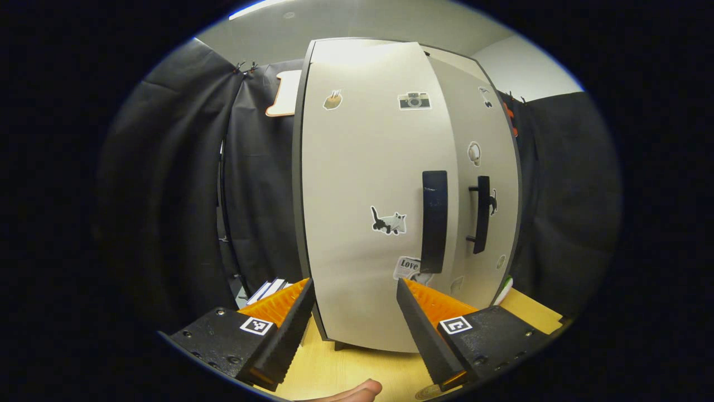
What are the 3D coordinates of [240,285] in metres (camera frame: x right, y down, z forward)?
(-0.522, 0.415, 0.604)

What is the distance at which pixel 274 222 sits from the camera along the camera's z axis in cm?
62.0

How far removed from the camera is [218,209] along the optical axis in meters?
0.562

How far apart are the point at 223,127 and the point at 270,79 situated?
0.330m

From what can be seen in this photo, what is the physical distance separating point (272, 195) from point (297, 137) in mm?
398

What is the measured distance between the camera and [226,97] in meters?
0.467

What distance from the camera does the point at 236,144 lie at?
1.832 feet

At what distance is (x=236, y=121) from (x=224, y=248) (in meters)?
0.595

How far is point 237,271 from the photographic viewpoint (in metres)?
0.581

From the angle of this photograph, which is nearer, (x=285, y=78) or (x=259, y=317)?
(x=259, y=317)

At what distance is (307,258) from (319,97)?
0.324 metres

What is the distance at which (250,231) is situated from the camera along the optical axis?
593 millimetres

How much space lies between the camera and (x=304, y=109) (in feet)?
0.904

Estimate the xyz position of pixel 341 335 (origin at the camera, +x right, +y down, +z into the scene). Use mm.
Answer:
(-33, 342, 301)

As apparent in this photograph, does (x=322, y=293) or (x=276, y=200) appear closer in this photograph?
(x=322, y=293)

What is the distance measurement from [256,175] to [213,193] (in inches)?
7.60

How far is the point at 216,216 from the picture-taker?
1.707ft

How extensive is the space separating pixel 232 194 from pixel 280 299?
645 mm

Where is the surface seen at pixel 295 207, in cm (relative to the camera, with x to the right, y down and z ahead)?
(-10.5, 0.8, 29.5)

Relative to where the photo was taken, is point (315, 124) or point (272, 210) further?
point (272, 210)

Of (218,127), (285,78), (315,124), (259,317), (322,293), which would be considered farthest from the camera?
(285,78)

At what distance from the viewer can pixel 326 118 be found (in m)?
0.253

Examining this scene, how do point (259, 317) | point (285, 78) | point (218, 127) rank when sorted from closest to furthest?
point (259, 317) < point (218, 127) < point (285, 78)
